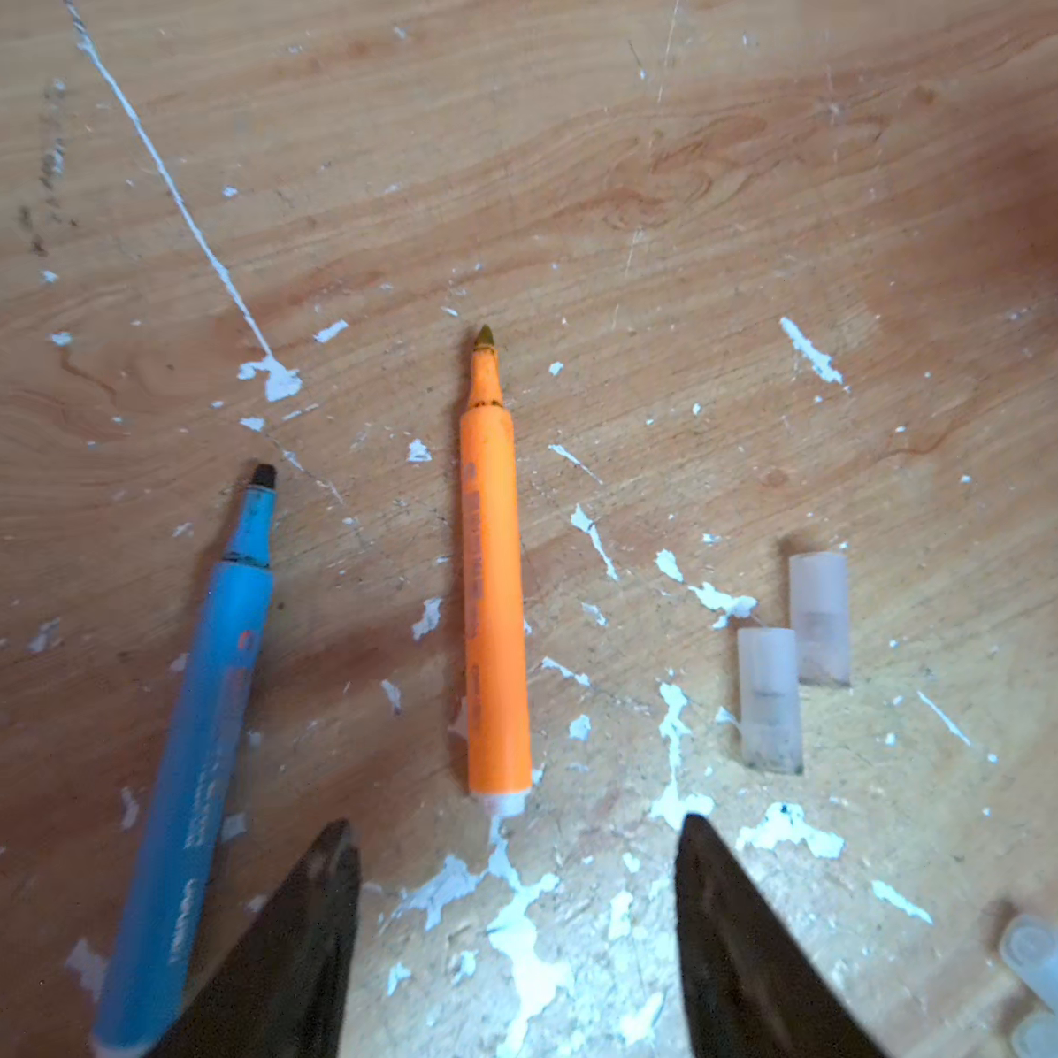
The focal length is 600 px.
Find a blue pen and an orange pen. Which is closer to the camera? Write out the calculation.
Blue pen: at (140, 1008), depth ~ 12.2 cm
Orange pen: at (500, 727), depth ~ 14.8 cm
Compare the depths: 12.2 < 14.8
Closer: blue pen
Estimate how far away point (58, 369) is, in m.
0.162
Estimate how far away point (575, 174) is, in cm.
20.6
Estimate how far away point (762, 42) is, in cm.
23.7
